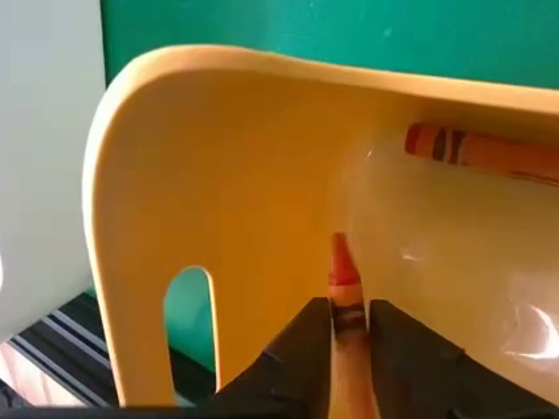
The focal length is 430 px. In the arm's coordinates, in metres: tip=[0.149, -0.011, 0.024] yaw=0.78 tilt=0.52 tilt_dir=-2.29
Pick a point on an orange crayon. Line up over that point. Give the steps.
Orange crayon: pixel (345, 287)
Where the gripper would land: (398, 265)
Offset right in the picture ~ 0.001 m
Offset up in the picture ~ 0.013 m (measured in the arm's xy plane; from this camera angle, the point appears below the landing spot)
Picture right, in the arm's axes = (cos(yaw), sin(yaw)) = (cos(0.78), sin(0.78)) = (0.711, 0.703)
Picture up, in the arm's axes = (-sin(yaw), cos(yaw)) = (-0.703, 0.711)
Move = offset right * picture right + offset up * picture up = 0.001 * (0.711, 0.703) + 0.013 * (-0.703, 0.711) = (-0.008, 0.010) m
Goal = tip + move = (0.149, -0.011) + (-0.008, 0.010) = (0.141, -0.001) m
Length of the move = sqrt((-0.008)**2 + 0.010**2) = 0.013 m
Already lined up (within 0.02 m)? 0.013 < 0.02, so yes
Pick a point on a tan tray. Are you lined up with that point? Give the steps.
Tan tray: pixel (215, 173)
Where the gripper would land: (398, 265)
Offset right in the picture ~ -0.025 m
Offset up in the picture ~ 0.039 m
Picture right, in the arm's axes = (cos(yaw), sin(yaw)) = (cos(0.78), sin(0.78)) = (0.711, 0.703)
Picture up, in the arm's axes = (-sin(yaw), cos(yaw)) = (-0.703, 0.711)
Move = offset right * picture right + offset up * picture up = -0.025 * (0.711, 0.703) + 0.039 * (-0.703, 0.711) = (-0.045, 0.010) m
Goal = tip + move = (0.149, -0.011) + (-0.045, 0.010) = (0.104, -0.001) m
Length of the move = sqrt((-0.045)**2 + 0.010**2) = 0.046 m
Lined up (within 0.02 m)? 0.046 >= 0.02, so no
